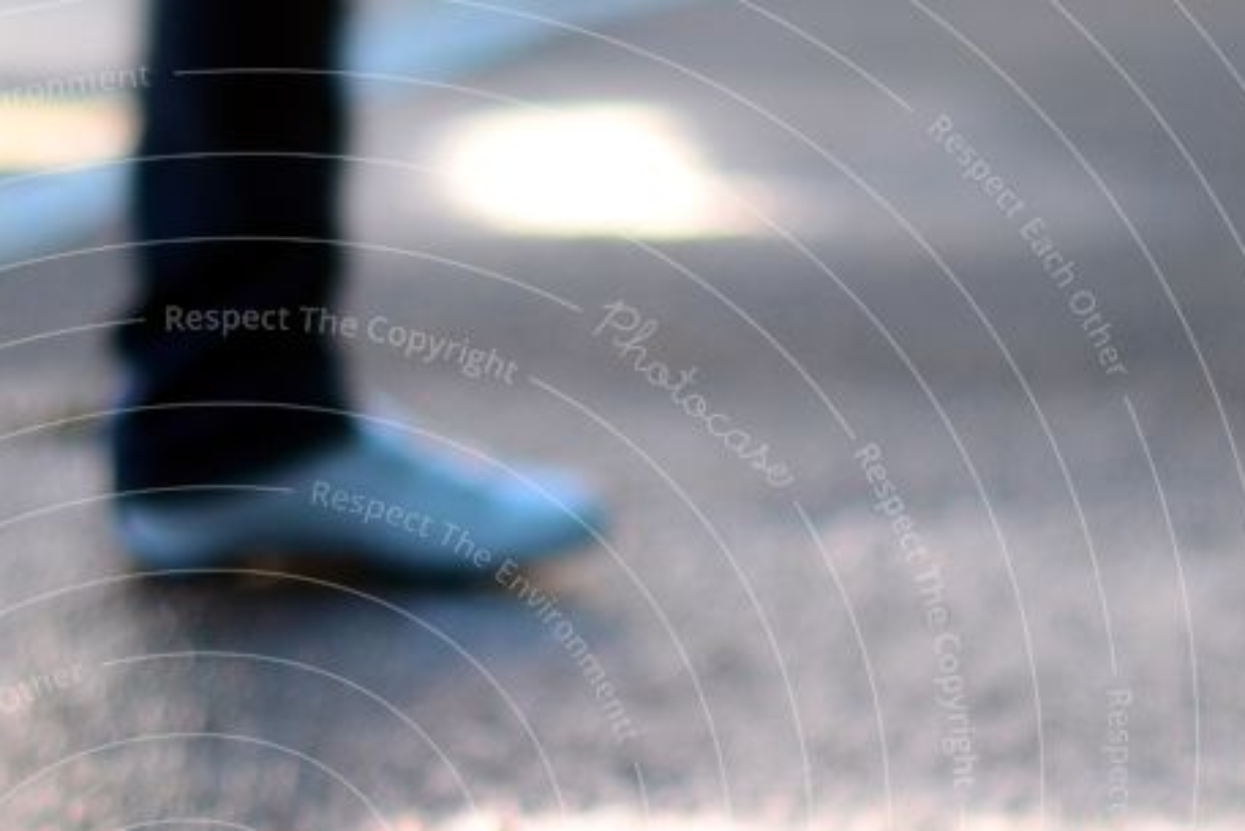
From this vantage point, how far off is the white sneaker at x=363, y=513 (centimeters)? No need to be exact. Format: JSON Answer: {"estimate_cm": 256}
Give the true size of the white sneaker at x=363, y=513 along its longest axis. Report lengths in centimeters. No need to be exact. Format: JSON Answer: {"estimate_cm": 25}
